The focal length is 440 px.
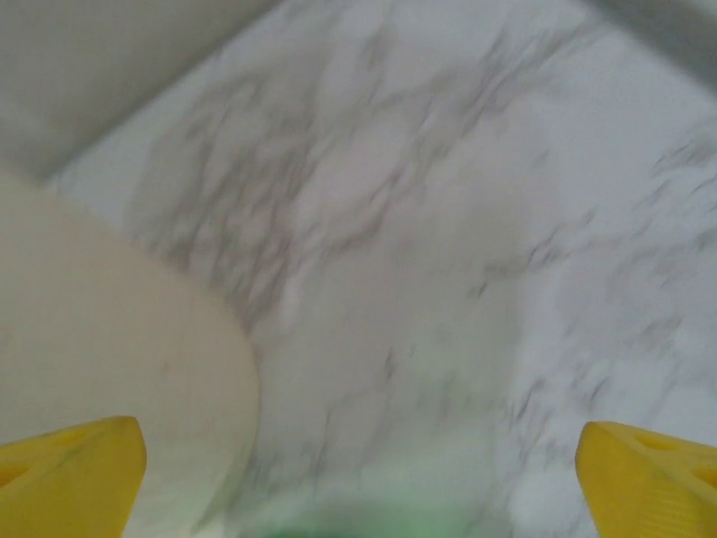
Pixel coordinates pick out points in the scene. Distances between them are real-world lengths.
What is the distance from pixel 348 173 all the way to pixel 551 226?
152mm

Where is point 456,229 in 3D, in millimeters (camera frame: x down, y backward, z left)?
(-30, -304, -68)

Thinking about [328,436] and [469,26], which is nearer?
[328,436]

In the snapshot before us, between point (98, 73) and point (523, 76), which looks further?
point (98, 73)

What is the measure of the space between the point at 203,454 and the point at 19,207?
15.7cm

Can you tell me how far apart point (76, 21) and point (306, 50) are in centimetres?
20.2

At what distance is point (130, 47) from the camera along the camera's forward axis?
1.386 ft

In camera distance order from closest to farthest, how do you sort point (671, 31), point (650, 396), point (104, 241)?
point (104, 241) < point (650, 396) < point (671, 31)

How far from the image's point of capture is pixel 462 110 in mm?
331

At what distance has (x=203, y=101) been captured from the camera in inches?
16.31

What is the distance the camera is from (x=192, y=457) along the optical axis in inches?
9.44

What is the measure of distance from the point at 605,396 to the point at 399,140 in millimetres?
222

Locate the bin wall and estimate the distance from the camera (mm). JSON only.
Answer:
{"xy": [101, 348], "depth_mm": 183}

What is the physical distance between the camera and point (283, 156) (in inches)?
14.44

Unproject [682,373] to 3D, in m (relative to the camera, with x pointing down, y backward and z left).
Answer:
(0.056, -0.240, -0.179)

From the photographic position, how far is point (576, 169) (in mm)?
292

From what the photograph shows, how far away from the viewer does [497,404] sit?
26.3cm

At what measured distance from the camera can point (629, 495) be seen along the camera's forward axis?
0.08 m
